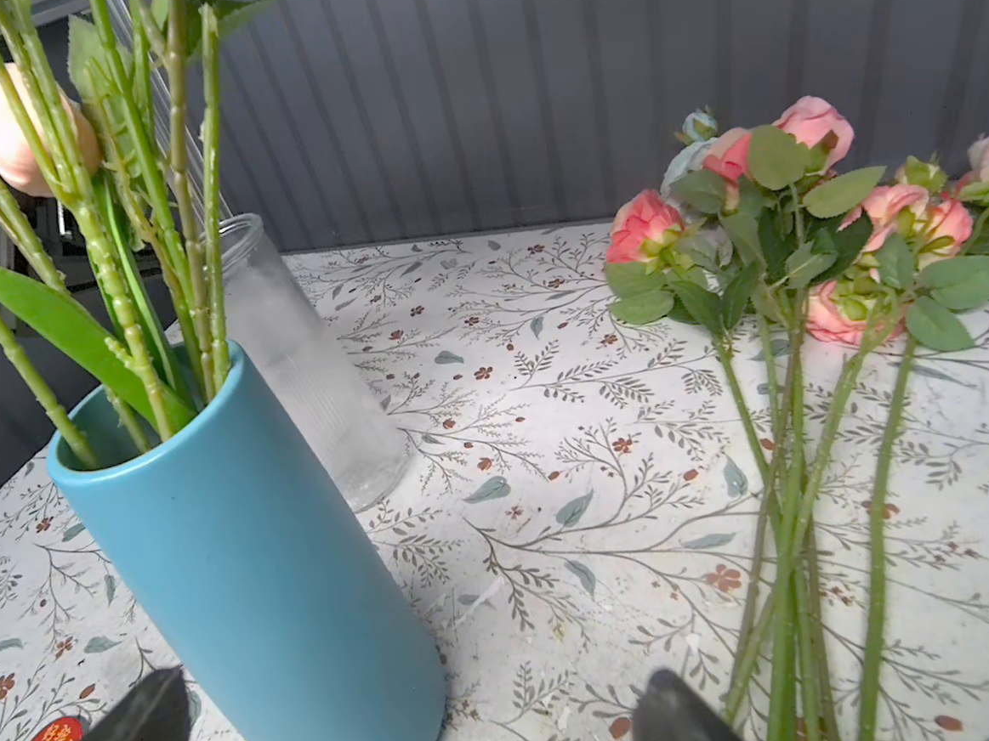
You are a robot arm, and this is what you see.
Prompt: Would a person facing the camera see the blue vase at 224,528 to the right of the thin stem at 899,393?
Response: yes

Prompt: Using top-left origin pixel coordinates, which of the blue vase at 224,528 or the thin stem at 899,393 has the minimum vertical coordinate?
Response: the thin stem

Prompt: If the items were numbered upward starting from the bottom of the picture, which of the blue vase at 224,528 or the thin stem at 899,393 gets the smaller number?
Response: the blue vase

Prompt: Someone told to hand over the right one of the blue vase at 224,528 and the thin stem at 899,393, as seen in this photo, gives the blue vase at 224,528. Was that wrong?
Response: yes

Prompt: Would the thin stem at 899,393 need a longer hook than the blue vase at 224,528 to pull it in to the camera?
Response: yes

